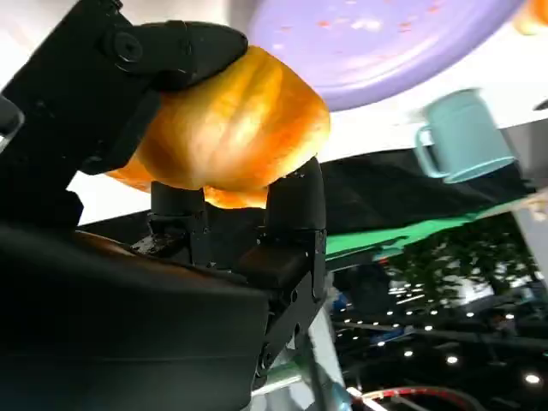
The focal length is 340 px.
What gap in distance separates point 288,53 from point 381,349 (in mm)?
4343

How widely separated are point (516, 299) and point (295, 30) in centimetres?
391.6

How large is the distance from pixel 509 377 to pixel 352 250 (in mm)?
3477

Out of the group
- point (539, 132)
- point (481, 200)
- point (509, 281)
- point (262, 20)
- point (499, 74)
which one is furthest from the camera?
point (509, 281)

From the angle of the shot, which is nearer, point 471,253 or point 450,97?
point 450,97

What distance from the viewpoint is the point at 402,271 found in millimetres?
3158

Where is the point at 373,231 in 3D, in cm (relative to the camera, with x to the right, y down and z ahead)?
(23.4, 5.3, 78.9)

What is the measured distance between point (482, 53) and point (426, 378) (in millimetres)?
4482

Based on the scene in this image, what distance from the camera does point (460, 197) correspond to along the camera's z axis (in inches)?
32.69

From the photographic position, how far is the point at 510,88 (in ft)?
1.37

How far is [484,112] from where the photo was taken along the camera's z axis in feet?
1.27

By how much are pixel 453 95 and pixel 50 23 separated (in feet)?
1.29

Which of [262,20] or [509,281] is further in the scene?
[509,281]

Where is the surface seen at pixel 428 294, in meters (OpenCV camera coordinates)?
(1.443, 0.807, 3.124)

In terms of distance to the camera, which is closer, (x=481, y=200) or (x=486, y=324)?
(x=481, y=200)

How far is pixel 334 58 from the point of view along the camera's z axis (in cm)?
26.1

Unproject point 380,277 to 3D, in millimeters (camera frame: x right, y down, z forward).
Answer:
(869, 564, 2743)

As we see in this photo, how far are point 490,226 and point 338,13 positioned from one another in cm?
354.9

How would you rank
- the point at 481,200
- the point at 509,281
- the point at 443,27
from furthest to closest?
the point at 509,281 → the point at 481,200 → the point at 443,27

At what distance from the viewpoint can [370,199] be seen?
803mm

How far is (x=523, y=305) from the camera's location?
316.7 centimetres

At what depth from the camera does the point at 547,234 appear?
1651 millimetres

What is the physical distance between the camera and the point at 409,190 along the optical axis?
0.82m
